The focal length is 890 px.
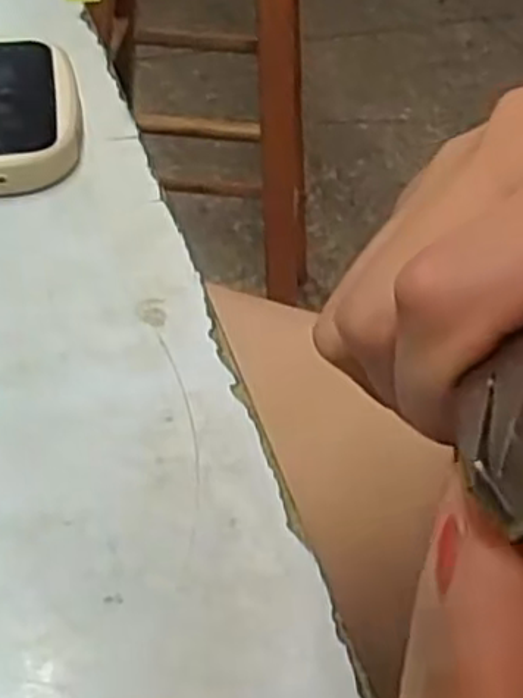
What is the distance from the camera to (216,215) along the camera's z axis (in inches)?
58.60

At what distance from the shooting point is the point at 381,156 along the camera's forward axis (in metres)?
1.614

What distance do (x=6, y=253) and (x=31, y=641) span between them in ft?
0.370

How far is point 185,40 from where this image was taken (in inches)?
42.61

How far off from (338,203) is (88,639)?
134.9 centimetres

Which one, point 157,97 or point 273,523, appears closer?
point 273,523

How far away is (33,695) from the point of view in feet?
0.518

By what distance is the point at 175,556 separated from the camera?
179mm

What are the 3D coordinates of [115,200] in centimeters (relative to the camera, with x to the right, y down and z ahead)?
(-4.3, -4.3, 25.6)

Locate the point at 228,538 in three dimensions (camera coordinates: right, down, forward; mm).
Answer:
(-7, 38, 182)

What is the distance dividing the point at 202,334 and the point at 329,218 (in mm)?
1243

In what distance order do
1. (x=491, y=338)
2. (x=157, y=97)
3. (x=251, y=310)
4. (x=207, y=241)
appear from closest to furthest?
(x=491, y=338) < (x=251, y=310) < (x=207, y=241) < (x=157, y=97)

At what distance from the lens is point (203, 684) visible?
0.161 meters

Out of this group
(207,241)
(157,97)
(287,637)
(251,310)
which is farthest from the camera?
(157,97)

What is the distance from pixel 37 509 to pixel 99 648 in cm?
3.4

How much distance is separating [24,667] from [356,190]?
55.18 inches

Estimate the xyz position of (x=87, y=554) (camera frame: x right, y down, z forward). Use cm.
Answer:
(-3.5, 4.1, 17.9)

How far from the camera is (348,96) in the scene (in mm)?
1745

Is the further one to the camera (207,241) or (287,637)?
(207,241)

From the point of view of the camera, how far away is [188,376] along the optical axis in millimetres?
212

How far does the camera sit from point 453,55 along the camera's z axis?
1897mm

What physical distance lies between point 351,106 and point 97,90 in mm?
1493
